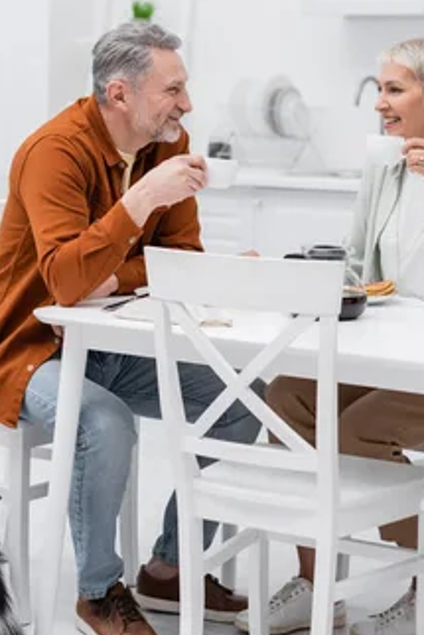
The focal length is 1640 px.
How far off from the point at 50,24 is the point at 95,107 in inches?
138

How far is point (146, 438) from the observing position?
522 centimetres

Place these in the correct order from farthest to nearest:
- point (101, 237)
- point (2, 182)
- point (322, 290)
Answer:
1. point (2, 182)
2. point (101, 237)
3. point (322, 290)

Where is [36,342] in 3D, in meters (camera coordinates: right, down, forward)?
(-0.35, 0.05, 3.25)

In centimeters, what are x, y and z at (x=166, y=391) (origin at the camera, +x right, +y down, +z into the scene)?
(-8, 13, 280)

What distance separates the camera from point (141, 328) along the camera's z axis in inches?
115

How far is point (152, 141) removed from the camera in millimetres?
3319

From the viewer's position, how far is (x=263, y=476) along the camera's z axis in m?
2.81

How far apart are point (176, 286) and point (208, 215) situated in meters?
3.53

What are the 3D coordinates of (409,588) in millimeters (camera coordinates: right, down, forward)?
(412, 566, 3472)

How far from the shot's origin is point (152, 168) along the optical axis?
3.37m

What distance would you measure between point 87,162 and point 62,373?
46cm

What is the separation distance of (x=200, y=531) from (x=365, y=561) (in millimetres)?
1096

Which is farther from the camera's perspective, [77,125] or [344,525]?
[77,125]

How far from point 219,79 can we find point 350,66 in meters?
0.61

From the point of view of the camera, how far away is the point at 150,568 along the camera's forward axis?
353 centimetres

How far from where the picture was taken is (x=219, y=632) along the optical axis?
3.38 m

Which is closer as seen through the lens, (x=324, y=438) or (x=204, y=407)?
(x=324, y=438)

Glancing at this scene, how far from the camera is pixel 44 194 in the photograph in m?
3.15

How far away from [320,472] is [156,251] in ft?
1.47

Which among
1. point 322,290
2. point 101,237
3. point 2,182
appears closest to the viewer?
point 322,290

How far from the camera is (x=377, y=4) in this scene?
19.4 ft
